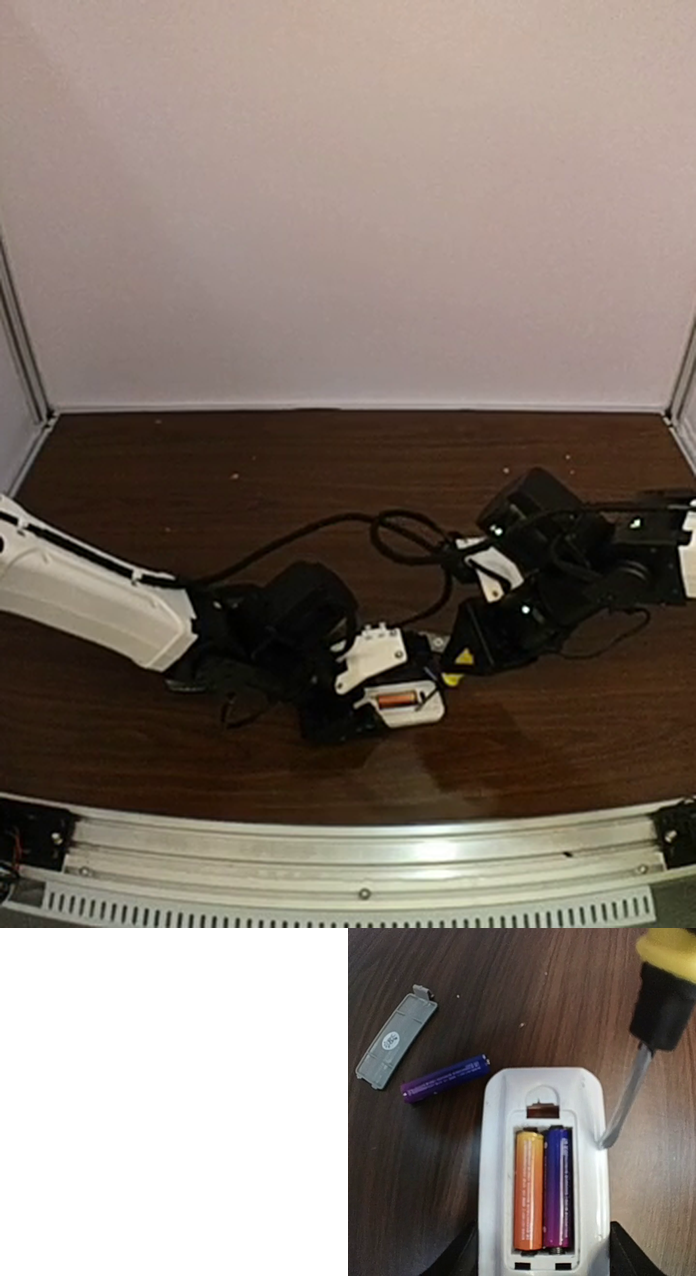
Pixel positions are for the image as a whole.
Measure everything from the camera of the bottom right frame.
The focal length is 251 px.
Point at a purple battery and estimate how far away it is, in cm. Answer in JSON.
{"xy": [557, 1188], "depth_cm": 8.5}
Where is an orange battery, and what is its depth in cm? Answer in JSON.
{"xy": [529, 1190], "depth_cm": 8.4}
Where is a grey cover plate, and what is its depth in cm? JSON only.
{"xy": [395, 1045], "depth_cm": 11.6}
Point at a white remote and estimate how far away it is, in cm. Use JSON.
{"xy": [498, 1143], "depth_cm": 9.2}
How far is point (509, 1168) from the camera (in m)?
0.088
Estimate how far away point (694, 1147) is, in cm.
11.5
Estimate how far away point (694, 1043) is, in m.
0.131
